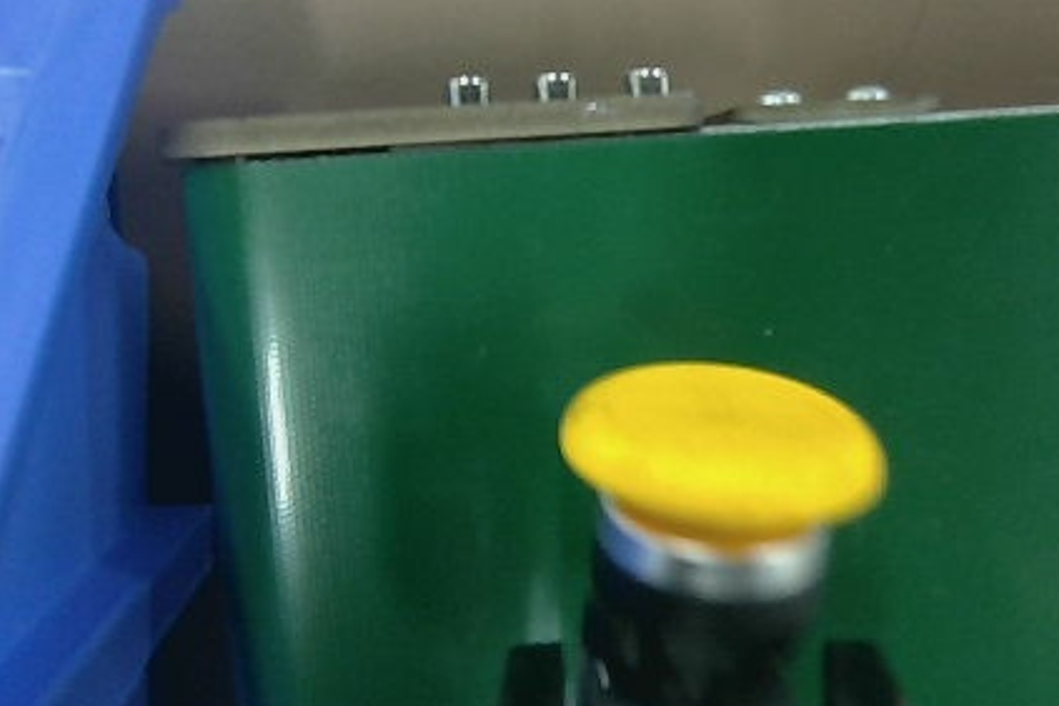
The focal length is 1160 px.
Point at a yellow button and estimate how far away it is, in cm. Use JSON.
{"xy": [722, 454], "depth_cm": 14.4}
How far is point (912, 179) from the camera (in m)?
0.18
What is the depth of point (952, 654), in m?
0.19
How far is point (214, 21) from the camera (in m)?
0.23
